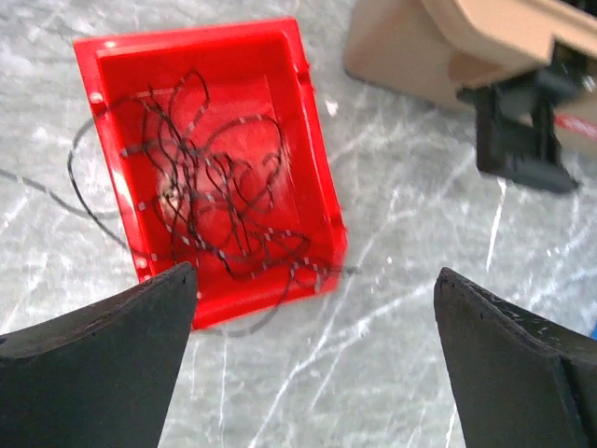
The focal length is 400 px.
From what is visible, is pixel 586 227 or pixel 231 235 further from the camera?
pixel 586 227

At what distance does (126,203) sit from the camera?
0.221 m

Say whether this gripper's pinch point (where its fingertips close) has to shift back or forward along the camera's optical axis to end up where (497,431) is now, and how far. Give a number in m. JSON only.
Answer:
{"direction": "back", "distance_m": 0.061}

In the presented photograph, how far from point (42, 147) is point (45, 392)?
0.258m

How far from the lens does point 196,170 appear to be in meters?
0.299

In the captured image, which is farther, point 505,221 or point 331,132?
point 505,221

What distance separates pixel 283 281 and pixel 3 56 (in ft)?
0.766

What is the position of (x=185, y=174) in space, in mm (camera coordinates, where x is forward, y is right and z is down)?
(296, -80, -36)

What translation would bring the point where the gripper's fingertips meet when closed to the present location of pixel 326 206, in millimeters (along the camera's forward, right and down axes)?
(100, 11, -29)

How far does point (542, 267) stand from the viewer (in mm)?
378

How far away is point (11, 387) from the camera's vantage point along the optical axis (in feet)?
0.218

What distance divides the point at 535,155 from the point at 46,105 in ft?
1.008

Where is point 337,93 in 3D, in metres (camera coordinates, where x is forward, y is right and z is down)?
(0.324, 0.032, -0.105)

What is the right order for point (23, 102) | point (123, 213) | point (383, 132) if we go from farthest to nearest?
point (383, 132), point (23, 102), point (123, 213)

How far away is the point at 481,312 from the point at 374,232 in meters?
0.241

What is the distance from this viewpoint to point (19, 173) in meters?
0.281

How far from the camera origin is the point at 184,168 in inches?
11.62

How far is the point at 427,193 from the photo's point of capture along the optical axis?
34.6 cm

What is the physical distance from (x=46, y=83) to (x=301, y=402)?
0.985 ft

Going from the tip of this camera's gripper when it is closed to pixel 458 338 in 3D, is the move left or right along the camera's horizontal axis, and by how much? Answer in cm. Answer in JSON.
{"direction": "right", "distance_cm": 4.1}

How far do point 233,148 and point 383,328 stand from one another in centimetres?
19.5

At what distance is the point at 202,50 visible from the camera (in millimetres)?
233

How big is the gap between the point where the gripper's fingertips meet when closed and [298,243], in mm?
171

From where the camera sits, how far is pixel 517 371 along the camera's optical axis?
3.10 inches

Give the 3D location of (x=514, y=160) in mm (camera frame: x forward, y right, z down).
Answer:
(183, 103, -30)

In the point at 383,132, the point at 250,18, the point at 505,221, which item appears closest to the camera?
the point at 250,18
